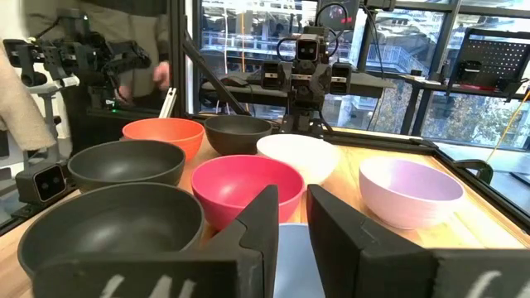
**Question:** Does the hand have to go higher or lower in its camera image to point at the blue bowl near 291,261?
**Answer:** down

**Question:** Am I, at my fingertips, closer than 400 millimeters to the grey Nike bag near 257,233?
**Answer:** Not in this picture

